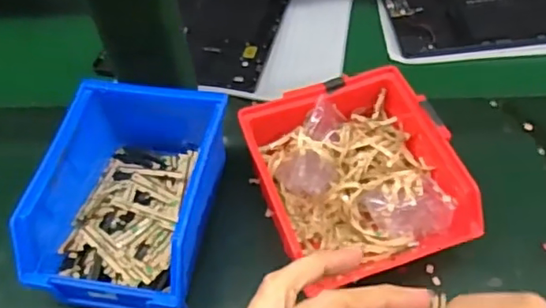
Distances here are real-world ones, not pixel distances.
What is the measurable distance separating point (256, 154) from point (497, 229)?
0.180 metres

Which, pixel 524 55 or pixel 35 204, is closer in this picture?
pixel 35 204

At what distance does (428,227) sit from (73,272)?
0.241 meters

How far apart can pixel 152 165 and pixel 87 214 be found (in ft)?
0.187

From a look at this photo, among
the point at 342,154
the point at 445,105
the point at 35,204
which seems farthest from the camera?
the point at 445,105

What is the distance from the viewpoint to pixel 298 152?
1.303 feet

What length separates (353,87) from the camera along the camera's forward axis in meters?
0.407

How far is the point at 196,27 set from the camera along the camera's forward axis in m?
0.563

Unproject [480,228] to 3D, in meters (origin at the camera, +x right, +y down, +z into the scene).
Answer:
(0.129, 0.046, 0.358)

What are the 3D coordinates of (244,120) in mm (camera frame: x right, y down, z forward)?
(-19, -23, 392)

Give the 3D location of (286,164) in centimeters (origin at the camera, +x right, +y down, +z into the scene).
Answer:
(1.0, 0.7, 40.0)

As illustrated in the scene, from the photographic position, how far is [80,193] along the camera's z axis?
0.404m

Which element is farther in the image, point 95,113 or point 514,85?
point 514,85

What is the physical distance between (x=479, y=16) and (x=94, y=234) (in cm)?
40.2

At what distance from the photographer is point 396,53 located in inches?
20.54

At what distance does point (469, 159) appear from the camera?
17.23 inches

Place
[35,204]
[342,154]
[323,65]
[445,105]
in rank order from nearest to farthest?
[35,204]
[342,154]
[445,105]
[323,65]

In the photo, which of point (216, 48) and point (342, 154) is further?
point (216, 48)

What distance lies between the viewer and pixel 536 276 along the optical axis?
0.381 m

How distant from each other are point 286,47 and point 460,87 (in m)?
0.160

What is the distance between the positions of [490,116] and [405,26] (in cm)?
13.2

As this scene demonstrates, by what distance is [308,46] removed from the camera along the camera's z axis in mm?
535

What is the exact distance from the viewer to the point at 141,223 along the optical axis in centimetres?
40.1
